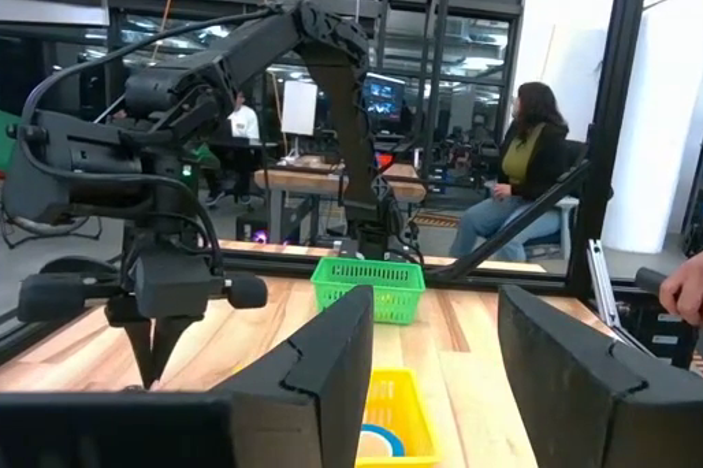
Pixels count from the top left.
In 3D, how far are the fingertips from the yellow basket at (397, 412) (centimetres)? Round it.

31 cm

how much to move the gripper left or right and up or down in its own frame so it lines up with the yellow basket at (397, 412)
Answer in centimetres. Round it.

left: 1 cm / down: 23 cm

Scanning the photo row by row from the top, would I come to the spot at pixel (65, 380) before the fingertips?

no

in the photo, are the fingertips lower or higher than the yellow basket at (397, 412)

higher

